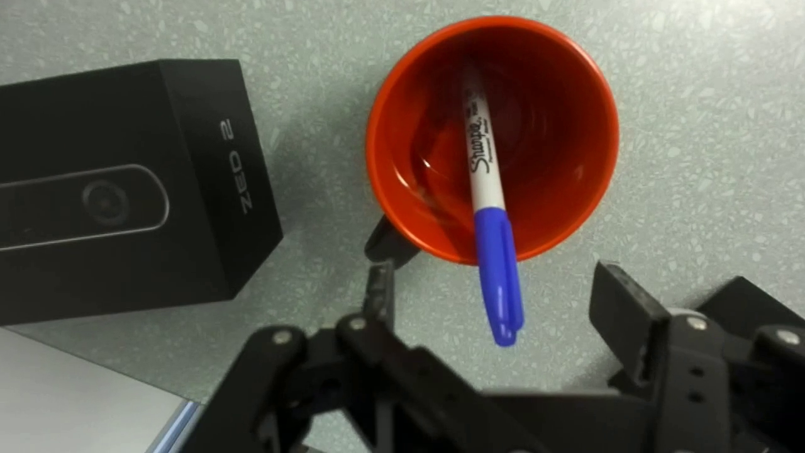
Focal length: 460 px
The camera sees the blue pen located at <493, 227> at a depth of 17 cm.
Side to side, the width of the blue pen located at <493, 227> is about 1 cm.
